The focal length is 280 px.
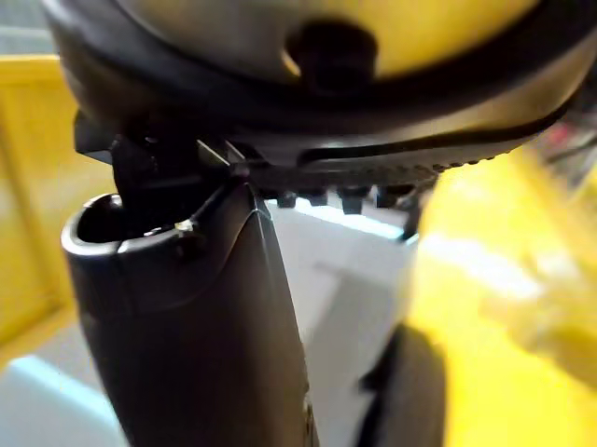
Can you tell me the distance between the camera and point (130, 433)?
62 mm

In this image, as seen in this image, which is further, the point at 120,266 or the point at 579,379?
the point at 579,379

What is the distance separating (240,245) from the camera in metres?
0.062

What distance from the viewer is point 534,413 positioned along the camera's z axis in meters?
0.155

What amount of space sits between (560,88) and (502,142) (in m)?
0.014

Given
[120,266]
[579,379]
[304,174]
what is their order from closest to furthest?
[120,266]
[304,174]
[579,379]

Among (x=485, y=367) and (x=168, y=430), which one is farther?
(x=485, y=367)

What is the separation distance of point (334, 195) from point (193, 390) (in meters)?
0.060

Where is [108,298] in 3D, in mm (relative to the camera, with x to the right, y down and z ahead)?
(-34, 13, 50)

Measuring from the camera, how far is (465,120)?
5.8 centimetres

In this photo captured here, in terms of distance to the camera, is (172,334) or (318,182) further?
(318,182)

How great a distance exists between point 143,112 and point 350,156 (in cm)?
4.3

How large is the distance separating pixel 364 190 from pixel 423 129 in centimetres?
3.0

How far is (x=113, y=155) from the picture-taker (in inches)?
2.40

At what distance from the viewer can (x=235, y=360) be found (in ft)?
0.209

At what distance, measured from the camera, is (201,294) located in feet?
0.180

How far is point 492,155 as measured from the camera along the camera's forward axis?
70 millimetres

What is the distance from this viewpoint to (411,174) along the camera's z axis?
71 mm

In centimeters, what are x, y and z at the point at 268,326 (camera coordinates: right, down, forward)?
(-0.9, 2.5, 7.2)

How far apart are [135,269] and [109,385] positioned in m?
0.029

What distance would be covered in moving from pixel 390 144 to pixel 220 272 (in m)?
0.045

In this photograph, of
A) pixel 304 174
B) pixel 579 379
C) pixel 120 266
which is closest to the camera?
pixel 120 266

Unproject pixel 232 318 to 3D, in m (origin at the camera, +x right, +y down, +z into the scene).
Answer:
(-0.016, 0.020, 0.061)
